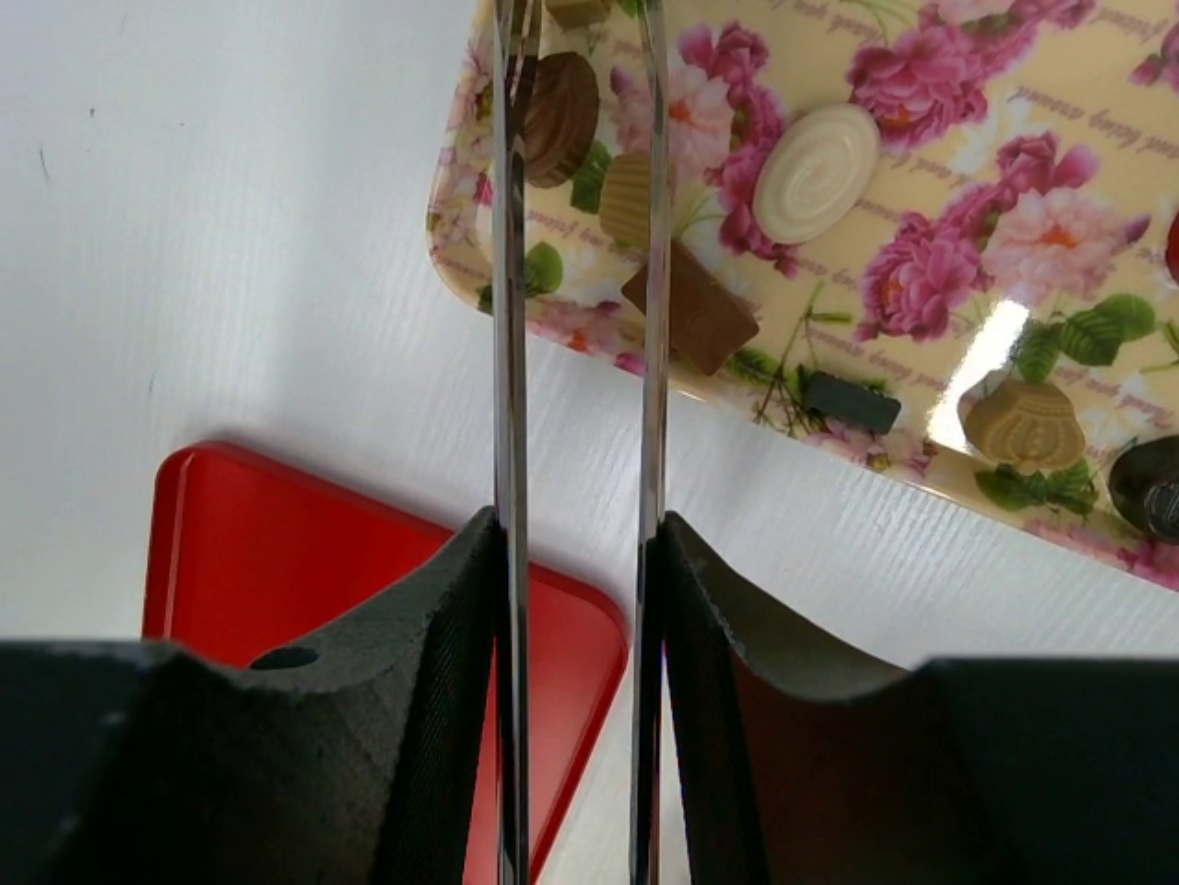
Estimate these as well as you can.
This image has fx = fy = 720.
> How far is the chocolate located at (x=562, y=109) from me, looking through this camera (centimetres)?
Roughly 19.7 centimetres.
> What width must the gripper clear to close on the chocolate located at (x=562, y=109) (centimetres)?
My estimate is 1.9 centimetres.
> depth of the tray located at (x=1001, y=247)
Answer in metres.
About 0.192 metres.
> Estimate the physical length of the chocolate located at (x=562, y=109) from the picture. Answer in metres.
I'd guess 0.036 metres.
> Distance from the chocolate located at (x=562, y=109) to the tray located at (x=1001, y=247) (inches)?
Around 4.9 inches.
